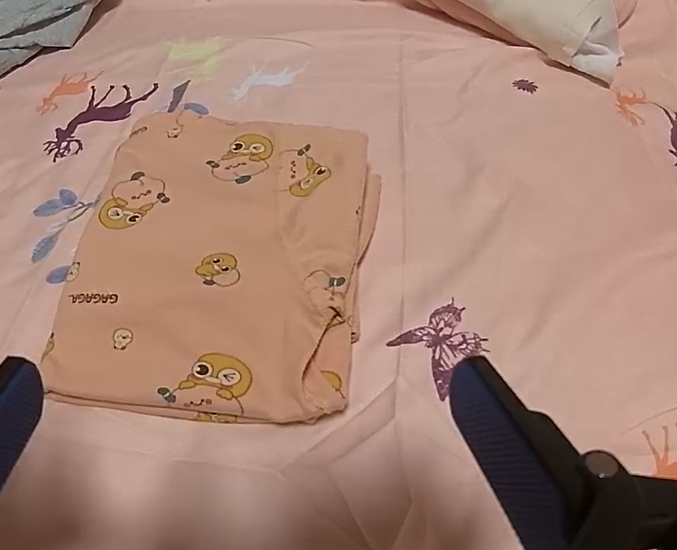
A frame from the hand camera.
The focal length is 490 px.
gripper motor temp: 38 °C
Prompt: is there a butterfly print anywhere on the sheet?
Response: Yes, there's a purple butterfly printed on it.

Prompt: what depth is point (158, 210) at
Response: About 0.300 meters.

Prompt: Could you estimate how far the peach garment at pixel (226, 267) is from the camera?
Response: About 0.272 meters.

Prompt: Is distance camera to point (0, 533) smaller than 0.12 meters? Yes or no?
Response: No.

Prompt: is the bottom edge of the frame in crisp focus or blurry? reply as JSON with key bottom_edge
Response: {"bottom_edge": "blurry"}

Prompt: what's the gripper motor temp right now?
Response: 38 °C

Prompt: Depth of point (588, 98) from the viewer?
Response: About 0.413 meters.

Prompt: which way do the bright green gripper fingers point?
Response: The gripper fingers aren't bright green, they're dark blue and black, and they point up into the frame.

